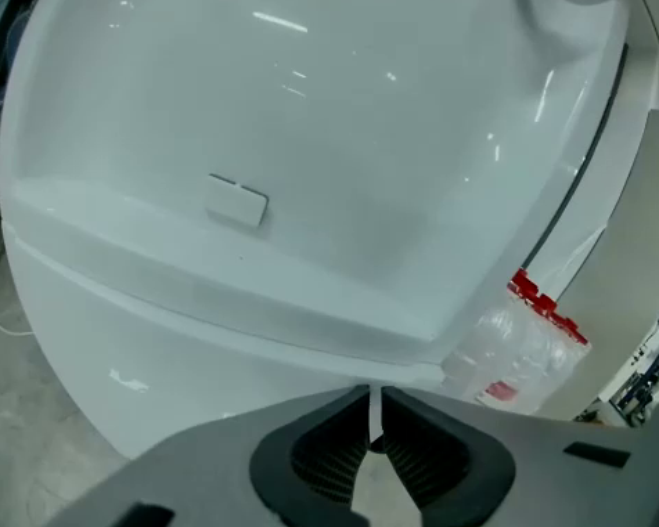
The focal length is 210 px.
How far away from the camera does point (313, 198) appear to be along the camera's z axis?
0.10 metres

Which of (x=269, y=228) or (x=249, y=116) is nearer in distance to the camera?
(x=249, y=116)

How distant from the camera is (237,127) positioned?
8.4 cm

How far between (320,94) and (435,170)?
64mm

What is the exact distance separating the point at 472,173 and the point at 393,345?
0.339 ft

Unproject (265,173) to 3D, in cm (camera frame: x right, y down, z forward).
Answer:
(-3.0, -4.1, 9.4)

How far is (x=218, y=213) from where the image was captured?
115 millimetres

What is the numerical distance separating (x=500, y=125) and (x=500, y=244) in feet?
0.27

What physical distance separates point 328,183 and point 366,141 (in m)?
0.03

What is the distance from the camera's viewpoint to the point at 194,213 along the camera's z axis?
0.377 ft

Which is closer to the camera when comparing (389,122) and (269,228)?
(389,122)

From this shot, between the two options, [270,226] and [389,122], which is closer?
[389,122]

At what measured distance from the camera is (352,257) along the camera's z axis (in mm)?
120

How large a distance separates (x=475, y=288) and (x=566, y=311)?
1033mm

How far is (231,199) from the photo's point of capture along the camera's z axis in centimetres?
11.4

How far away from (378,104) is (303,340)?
121mm

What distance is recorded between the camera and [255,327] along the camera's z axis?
0.11m

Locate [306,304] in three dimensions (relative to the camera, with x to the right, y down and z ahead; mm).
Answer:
(-12, 21, 107)

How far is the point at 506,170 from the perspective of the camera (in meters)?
0.08

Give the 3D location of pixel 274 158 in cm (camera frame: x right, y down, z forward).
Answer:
(-2.5, -4.6, 9.0)

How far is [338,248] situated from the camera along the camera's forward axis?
12.0 cm
